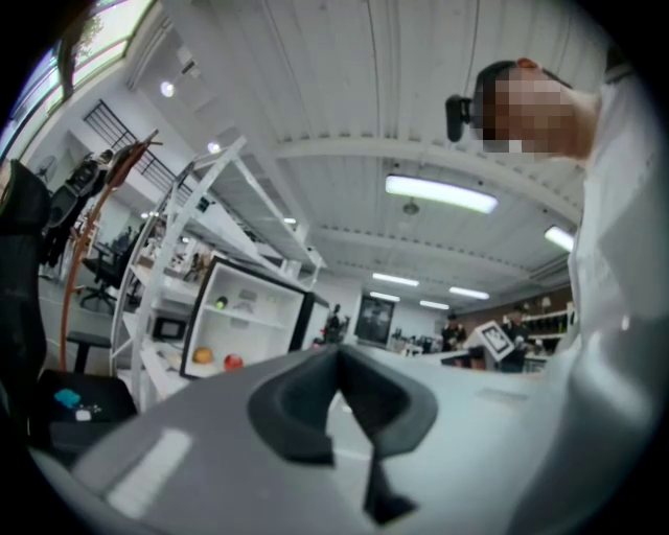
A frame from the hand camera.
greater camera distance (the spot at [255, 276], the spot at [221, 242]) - The spot at [221, 242].
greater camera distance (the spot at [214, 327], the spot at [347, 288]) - The spot at [347, 288].
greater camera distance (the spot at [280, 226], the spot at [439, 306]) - The spot at [439, 306].
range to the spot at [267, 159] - 1.58 m.
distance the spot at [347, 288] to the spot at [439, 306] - 3.69 m.
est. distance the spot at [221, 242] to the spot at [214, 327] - 0.72 m.
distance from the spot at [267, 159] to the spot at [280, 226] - 0.95 m.
